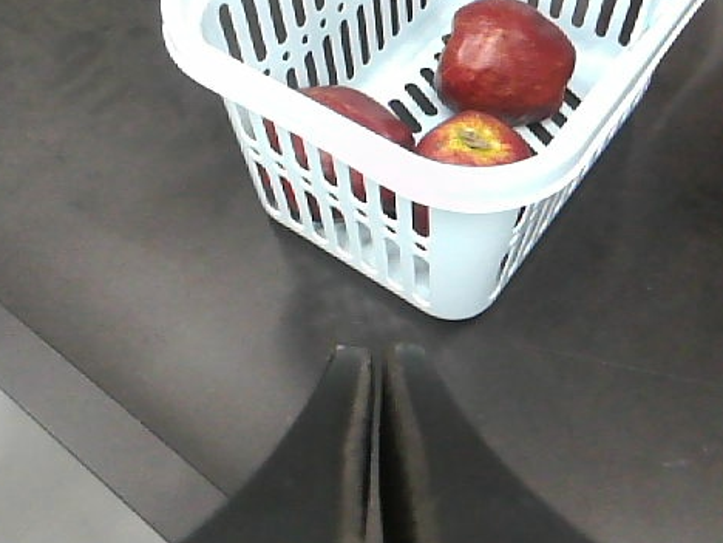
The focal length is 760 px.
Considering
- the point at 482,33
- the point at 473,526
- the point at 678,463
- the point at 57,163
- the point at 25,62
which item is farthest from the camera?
the point at 25,62

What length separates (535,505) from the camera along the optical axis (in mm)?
77

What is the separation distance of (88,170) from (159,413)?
16.9 centimetres

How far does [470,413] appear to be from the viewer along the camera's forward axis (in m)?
0.382

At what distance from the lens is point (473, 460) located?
8.7cm

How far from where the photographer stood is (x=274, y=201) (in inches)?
16.66

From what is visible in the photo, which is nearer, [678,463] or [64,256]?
[678,463]

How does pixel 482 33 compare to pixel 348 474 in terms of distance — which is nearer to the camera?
pixel 348 474

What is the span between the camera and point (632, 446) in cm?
37.3

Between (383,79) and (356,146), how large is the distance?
0.720 ft

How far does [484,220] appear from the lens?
0.989 feet

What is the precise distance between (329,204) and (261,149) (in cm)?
4.3

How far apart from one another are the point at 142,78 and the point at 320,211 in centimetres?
20.4

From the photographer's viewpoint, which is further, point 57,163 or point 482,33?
point 57,163

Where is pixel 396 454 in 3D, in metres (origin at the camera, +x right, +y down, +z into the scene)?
(0.004, 0.022, 0.096)

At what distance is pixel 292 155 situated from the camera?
35.3 cm

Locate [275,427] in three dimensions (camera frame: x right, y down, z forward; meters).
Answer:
(-0.042, 0.075, 0.379)

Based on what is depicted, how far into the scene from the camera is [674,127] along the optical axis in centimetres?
48.2

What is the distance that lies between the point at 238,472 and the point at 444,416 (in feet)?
0.950

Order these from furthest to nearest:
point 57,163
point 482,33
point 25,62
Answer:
point 25,62 → point 57,163 → point 482,33

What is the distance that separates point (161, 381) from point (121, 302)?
53mm

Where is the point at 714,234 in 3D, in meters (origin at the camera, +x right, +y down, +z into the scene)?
(0.201, -0.021, 0.438)

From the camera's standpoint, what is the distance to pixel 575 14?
1.600 feet
